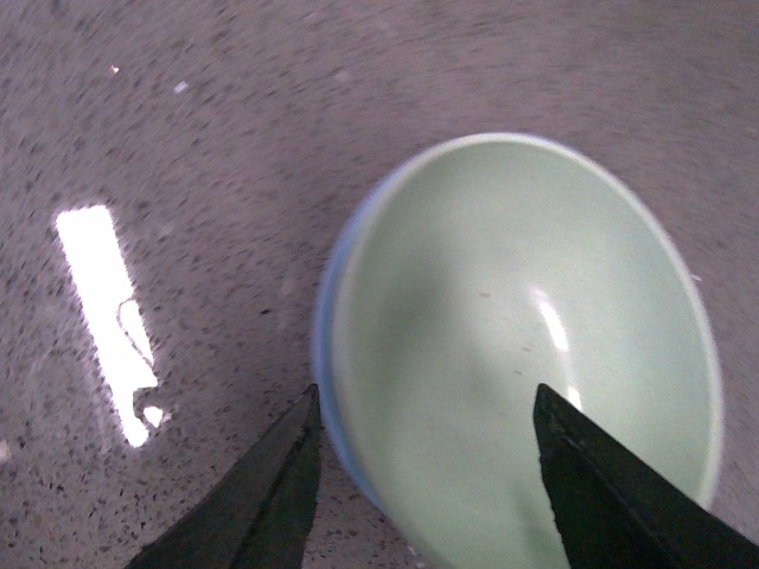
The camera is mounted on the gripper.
- Would the hand remain short of the green bowl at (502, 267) following a 300 millimeters forward move along its axis? Yes or no?
- no
- The green bowl left of the gripper? Yes or no?
- no
